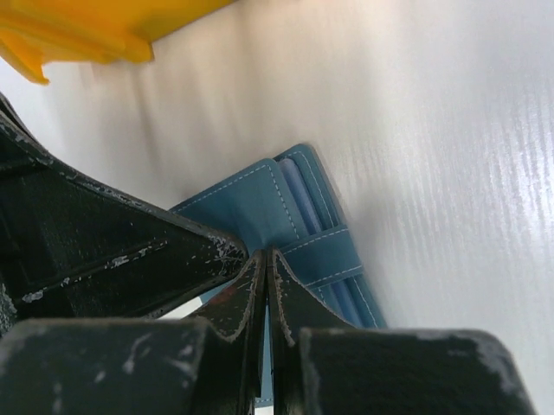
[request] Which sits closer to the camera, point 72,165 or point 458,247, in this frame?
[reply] point 458,247
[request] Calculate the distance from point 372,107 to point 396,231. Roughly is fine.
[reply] about 51 mm
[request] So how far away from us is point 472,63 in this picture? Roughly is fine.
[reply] about 122 mm
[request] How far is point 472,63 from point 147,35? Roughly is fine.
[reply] about 139 mm
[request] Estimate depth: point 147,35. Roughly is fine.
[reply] about 156 mm
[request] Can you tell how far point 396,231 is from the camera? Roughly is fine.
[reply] about 138 mm
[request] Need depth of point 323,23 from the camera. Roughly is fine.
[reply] about 141 mm
